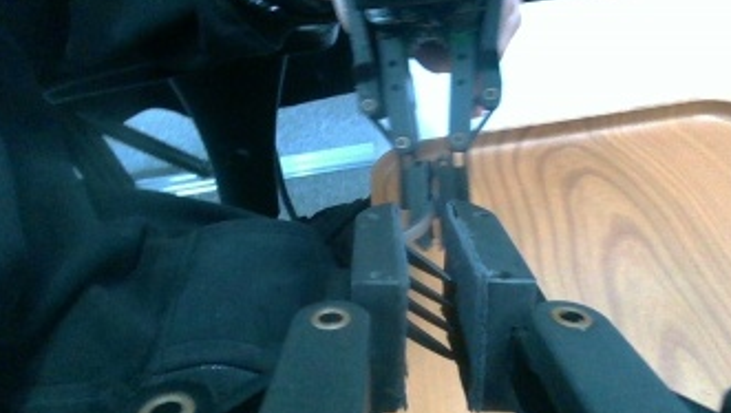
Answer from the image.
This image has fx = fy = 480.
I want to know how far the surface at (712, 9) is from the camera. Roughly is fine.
Maybe 17 inches.
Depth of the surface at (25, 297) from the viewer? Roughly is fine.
9 inches or so.
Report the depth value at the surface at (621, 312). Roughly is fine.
Estimated at 9 inches.
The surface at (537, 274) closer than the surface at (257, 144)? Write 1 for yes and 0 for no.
1
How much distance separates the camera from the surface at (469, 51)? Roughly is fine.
Roughly 8 inches.
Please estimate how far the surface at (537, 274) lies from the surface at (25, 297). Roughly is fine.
roughly 10 inches
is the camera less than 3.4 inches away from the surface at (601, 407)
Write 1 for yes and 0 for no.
1
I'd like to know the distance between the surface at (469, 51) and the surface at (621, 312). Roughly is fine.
Approximately 6 inches.
